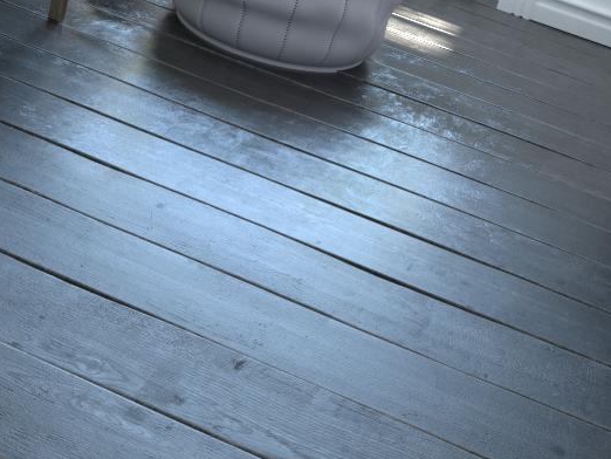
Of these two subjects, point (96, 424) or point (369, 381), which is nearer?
point (96, 424)

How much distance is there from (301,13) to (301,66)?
169mm

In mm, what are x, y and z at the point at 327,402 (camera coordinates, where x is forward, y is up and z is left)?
(1413, -223, -30)

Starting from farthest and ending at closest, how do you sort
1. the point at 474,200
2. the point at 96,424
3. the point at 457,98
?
1. the point at 457,98
2. the point at 474,200
3. the point at 96,424

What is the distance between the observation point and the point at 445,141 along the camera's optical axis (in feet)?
7.65

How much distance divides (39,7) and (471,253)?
1191 mm

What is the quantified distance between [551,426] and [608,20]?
7.68ft

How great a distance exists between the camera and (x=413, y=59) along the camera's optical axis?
2.81 meters

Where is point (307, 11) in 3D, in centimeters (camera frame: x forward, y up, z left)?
(236, 51, 0)

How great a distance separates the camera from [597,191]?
231 cm

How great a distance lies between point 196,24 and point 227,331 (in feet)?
3.91

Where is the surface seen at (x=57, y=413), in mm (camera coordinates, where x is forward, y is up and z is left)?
(1262, -209, 286)

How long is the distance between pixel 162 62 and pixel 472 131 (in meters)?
0.75

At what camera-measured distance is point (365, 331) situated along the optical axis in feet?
5.22

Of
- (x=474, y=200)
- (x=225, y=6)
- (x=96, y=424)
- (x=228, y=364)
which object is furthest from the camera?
(x=225, y=6)

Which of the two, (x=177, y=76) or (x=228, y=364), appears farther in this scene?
(x=177, y=76)

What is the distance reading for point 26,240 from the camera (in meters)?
1.56

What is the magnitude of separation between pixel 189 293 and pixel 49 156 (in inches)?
16.6

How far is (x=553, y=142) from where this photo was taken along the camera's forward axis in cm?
251

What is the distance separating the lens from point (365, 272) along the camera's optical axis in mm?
1741

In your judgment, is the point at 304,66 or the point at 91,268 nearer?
the point at 91,268

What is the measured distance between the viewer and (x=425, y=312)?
5.52 feet

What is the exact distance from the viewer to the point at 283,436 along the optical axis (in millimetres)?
1334
